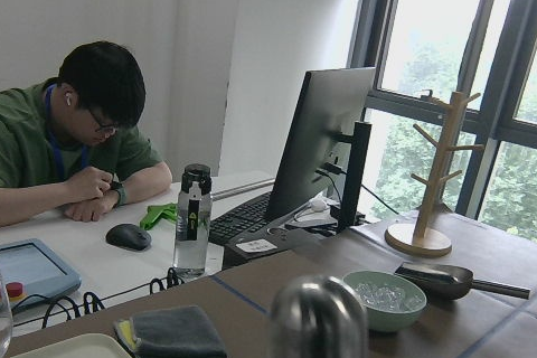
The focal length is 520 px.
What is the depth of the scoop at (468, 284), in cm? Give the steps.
Real span ~ 23.7 cm
Opposite edges: (395, 272), (528, 295)
Apparent span = sqrt((528 - 395)**2 + (295 - 272)**2) = 135 px
Distance = focal length * real span / apparent span = 520 * 23.7 / 135 = 91.3 cm
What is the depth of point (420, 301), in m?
0.814
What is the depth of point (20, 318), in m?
0.849
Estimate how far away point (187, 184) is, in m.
1.039
